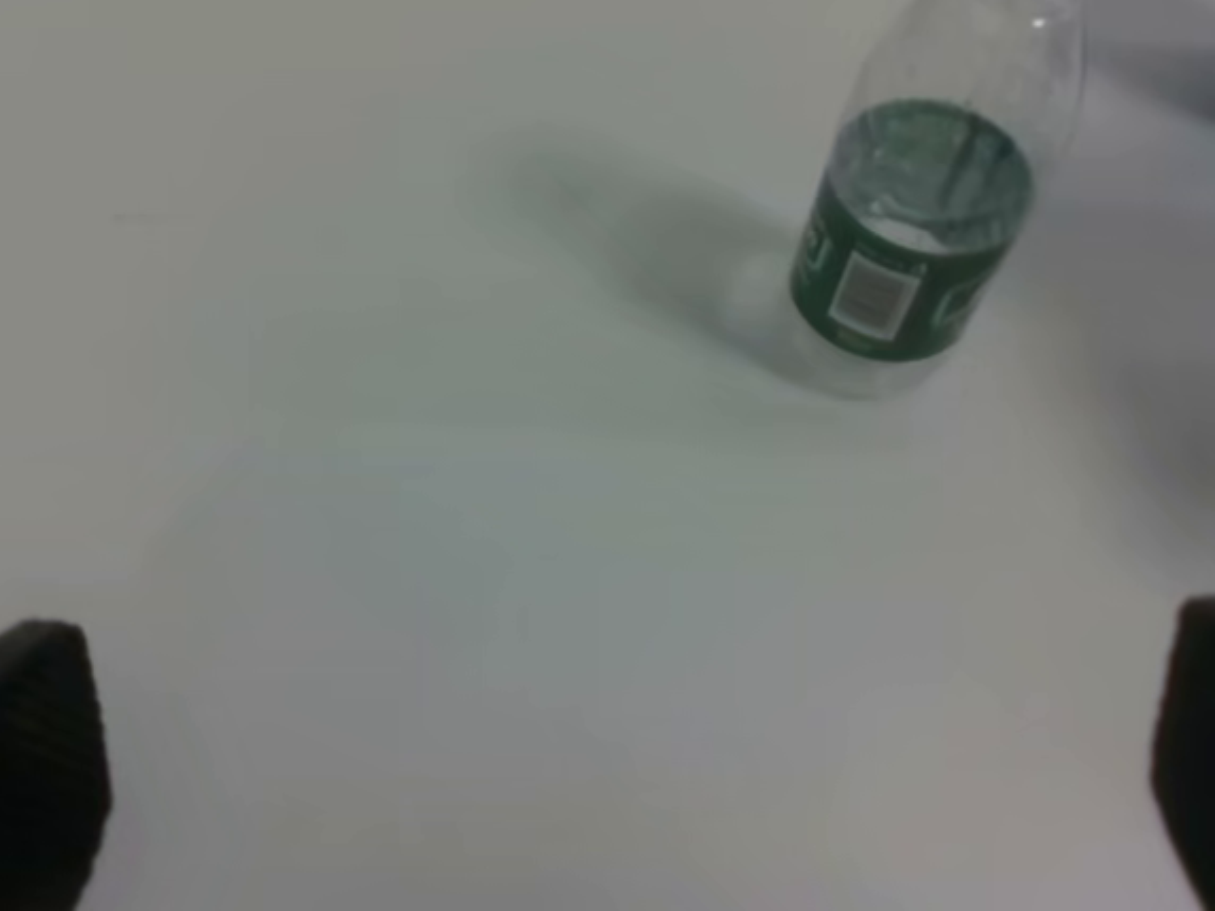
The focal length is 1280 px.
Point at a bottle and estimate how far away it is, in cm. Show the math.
Pixel: (956, 126)
Edges: (854, 96), (1049, 170)
Apparent size = √((1049 - 854)² + (170 - 96)²) = 209 px
Physical size ≈ 5.7 cm
Depth = focal length · physical size / apparent size = 1280 · 5.7 / 209 = 34.9 cm
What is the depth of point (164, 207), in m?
0.47
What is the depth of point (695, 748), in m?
0.36
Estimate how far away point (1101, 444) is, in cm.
42.8
